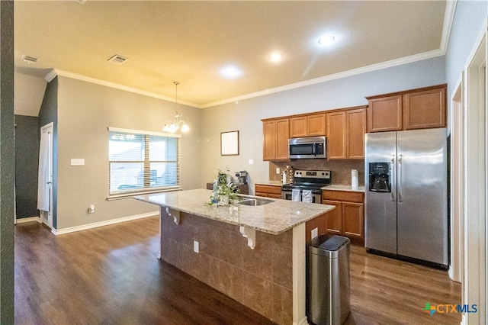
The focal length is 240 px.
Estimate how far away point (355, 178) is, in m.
3.965
